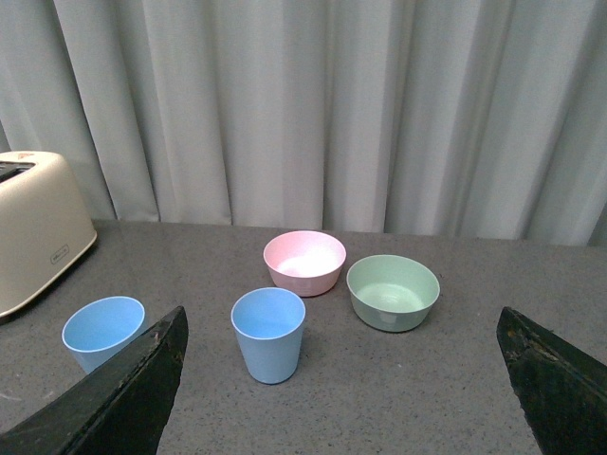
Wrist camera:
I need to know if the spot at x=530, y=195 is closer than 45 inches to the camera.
yes
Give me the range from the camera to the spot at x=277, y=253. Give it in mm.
581 millimeters
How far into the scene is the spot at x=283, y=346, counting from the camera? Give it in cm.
37.1 centimeters
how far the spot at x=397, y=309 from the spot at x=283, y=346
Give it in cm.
20.3 centimeters
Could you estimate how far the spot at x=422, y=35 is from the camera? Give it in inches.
21.8 inches
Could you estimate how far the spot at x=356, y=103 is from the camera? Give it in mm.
587 millimeters
